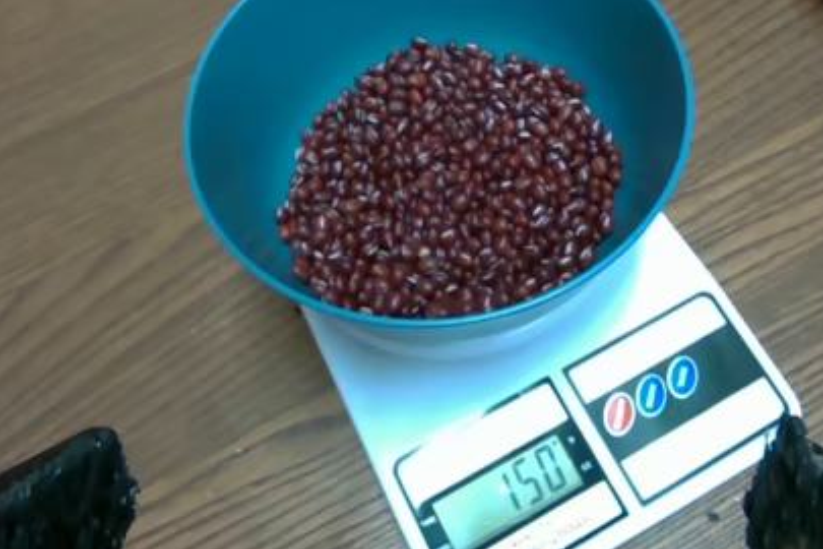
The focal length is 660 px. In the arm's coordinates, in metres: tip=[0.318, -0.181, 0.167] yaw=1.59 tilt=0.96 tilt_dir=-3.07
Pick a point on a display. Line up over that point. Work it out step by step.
Display: at (529, 478)
Going straight down, the gripper lands at: (482, 545)
Offset right in the image ≈ 0.017 m
Offset up in the image ≈ 0.022 m
Image right, in the arm's axes = (cos(yaw), sin(yaw)) = (cos(1.59), sin(1.59)) = (-0.019, 1.000)
Image up, in the arm's axes = (-sin(yaw), cos(yaw)) = (-1.000, -0.019)
Move = offset right × image right + offset up × image up = 0.017 × (-0.019, 1.000) + 0.022 × (-1.000, -0.019) = (-0.022, 0.017) m
Target = tip + move = (0.318, -0.181) + (-0.022, 0.017) = (0.296, -0.164) m
Distance to move = √((-0.022)² + 0.017²) = 0.028 m
Lined up to begin with (within 0.02 m)? 0.028 ≥ 0.02, so no
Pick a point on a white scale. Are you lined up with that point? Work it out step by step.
White scale: at (547, 442)
Going straight down, the gripper lands at: (482, 545)
Offset right in the image ≈ 0.025 m
Offset up in the image ≈ 0.035 m
Image right, in the arm's axes = (cos(yaw), sin(yaw)) = (cos(1.59), sin(1.59)) = (-0.019, 1.000)
Image up, in the arm's axes = (-sin(yaw), cos(yaw)) = (-1.000, -0.019)
Move = offset right × image right + offset up × image up = 0.025 × (-0.019, 1.000) + 0.035 × (-1.000, -0.019) = (-0.035, 0.024) m
Target = tip + move = (0.318, -0.181) + (-0.035, 0.024) = (0.283, -0.157) m
Distance to move = √((-0.035)² + 0.024²) = 0.042 m
Lined up (within 0.02 m)? 0.042 ≥ 0.02, so no
